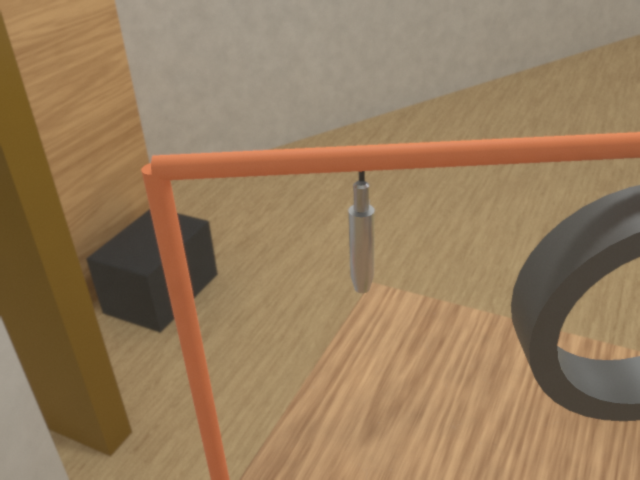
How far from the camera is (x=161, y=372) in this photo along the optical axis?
190.5 centimetres

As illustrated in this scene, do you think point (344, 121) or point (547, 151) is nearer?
point (547, 151)

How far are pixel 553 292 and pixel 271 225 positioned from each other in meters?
2.318

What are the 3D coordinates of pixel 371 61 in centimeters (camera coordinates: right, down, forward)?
(24.6, -85.3, 314.2)

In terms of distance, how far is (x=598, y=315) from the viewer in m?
2.023

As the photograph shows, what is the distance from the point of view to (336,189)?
272.9 cm

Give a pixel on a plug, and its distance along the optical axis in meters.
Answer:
(361, 238), 0.232 meters

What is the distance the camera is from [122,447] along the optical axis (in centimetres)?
169.1

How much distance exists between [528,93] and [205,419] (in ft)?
11.442

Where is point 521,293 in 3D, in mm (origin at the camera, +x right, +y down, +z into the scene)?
(75, 20, 245)

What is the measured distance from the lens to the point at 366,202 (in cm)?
22.7

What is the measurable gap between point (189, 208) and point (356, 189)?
8.182 feet

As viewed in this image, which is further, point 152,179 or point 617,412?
point 617,412

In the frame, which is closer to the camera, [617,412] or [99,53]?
[617,412]

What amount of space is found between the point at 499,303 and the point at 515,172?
2.895ft

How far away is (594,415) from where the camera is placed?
26.0 centimetres

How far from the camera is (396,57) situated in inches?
126.46

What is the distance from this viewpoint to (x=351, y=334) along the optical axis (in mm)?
655
